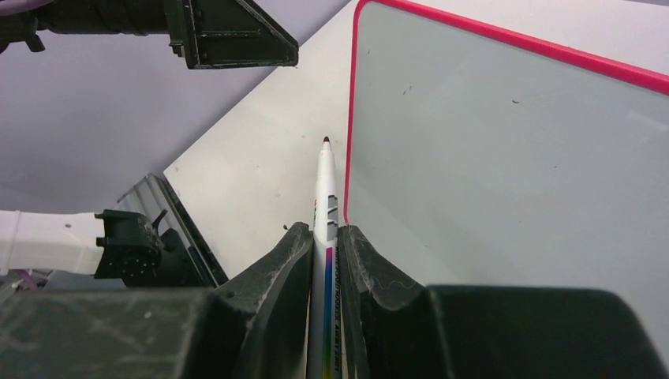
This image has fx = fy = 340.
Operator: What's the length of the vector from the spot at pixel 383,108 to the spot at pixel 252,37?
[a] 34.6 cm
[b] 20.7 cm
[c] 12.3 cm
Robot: [c]
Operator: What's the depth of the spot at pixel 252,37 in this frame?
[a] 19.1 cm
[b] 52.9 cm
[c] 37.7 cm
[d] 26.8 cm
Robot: [d]
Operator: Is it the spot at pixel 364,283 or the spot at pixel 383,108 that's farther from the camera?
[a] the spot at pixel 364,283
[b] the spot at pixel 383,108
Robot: [b]
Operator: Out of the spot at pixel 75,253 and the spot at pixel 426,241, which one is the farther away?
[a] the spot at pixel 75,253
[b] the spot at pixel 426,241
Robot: [a]
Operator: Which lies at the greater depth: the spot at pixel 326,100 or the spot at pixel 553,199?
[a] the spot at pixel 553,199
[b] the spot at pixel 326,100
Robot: [b]
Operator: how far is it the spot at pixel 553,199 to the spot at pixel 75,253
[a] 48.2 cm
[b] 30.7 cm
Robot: [a]
